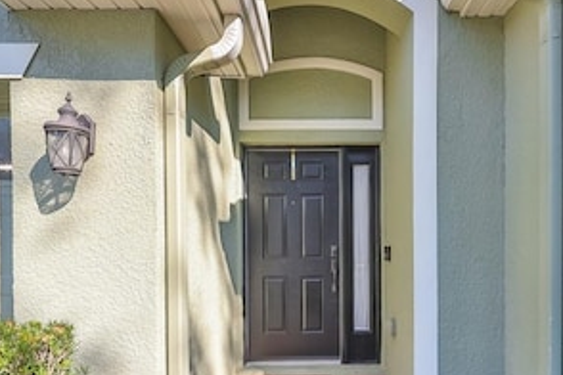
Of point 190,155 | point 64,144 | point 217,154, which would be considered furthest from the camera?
point 217,154

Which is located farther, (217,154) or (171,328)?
(217,154)

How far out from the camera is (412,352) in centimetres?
357

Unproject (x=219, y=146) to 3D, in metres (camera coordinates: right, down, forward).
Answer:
(-0.48, -0.31, 4.42)

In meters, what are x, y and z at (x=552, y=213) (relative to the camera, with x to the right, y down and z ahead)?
(1.43, 0.14, 2.70)

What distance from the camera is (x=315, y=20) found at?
5021 mm

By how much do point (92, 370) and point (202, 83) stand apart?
198 cm

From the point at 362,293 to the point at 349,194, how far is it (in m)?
0.97

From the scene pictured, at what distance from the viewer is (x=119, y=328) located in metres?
2.89

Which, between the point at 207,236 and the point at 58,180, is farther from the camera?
the point at 207,236

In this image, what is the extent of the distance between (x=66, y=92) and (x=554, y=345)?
290 centimetres

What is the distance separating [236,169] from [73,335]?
2505 mm

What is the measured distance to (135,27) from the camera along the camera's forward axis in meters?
3.02

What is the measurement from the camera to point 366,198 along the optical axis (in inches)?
201

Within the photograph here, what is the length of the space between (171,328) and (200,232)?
34.7 inches

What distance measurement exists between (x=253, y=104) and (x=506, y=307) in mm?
2896

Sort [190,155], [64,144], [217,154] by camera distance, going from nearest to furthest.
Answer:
[64,144] < [190,155] < [217,154]

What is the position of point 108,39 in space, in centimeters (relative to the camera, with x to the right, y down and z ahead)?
(-90, -76, 303)

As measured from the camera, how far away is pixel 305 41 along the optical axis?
5.00m

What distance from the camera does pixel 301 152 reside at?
5.23 metres

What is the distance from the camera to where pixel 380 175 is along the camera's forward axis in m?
5.01

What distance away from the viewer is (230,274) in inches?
191

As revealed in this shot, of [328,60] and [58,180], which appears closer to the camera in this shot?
[58,180]
